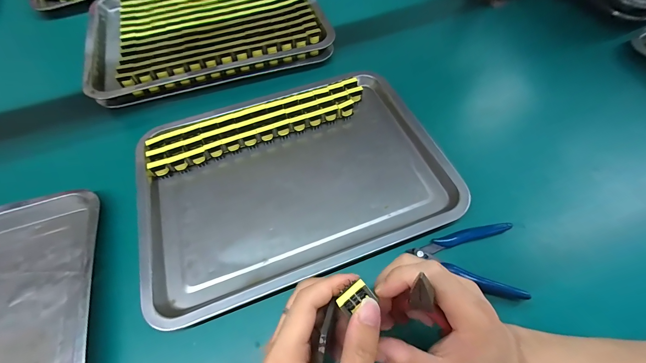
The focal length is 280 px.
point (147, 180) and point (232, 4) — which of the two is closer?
point (147, 180)

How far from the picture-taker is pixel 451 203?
1.111ft

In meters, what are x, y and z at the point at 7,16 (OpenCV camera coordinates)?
(-0.680, -0.356, 0.602)

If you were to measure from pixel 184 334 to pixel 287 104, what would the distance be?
0.318m

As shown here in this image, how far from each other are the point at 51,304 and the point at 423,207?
43.1 centimetres

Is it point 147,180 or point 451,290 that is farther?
point 147,180

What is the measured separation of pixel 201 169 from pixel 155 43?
0.805 feet

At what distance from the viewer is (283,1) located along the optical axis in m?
0.508

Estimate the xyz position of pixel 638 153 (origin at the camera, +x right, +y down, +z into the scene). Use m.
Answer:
(0.560, -0.049, 0.495)

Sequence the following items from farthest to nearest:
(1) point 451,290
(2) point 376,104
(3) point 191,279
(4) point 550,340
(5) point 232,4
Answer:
1. (5) point 232,4
2. (2) point 376,104
3. (3) point 191,279
4. (4) point 550,340
5. (1) point 451,290

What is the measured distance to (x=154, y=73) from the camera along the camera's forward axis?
1.378 ft

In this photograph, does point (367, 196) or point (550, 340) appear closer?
point (550, 340)

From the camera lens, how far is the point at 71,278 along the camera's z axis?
31.1cm

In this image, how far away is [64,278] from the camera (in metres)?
0.314

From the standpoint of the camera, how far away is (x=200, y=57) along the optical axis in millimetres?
433

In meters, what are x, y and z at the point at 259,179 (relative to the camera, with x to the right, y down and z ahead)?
(-0.085, -0.002, 0.374)

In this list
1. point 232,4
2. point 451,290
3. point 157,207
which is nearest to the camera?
point 451,290

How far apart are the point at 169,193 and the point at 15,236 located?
0.624 feet

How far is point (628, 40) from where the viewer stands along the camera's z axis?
1.506 ft

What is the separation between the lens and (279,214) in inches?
13.63

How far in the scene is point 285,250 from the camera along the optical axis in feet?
1.062

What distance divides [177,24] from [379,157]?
1.371 ft

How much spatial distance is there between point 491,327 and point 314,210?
0.209 m
